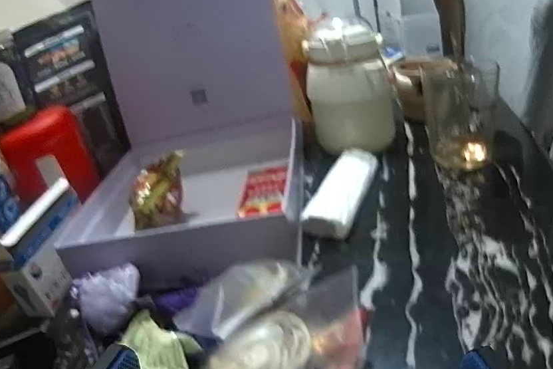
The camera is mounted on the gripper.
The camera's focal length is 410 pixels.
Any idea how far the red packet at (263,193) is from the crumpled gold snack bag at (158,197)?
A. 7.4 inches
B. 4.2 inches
B. 4.2 inches
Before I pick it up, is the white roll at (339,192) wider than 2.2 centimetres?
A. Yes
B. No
A. Yes
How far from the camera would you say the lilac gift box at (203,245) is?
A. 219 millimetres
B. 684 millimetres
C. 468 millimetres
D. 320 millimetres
D. 320 millimetres
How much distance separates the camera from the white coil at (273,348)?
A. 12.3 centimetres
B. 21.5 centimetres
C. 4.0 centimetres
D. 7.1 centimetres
B. 21.5 centimetres
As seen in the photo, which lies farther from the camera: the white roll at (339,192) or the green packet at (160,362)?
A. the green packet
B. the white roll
B. the white roll
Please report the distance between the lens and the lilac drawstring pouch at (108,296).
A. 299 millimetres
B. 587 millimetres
A. 299 millimetres
